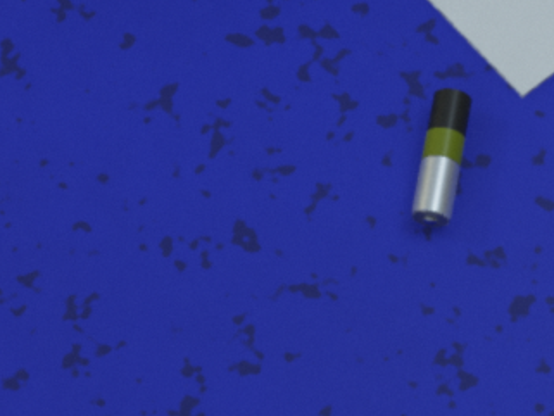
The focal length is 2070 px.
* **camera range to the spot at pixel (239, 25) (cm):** 78.6
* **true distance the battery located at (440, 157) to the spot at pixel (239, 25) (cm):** 10.0
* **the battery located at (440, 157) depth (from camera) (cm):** 74.1
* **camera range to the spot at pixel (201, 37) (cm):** 78.5
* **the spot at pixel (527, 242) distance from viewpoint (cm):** 74.1
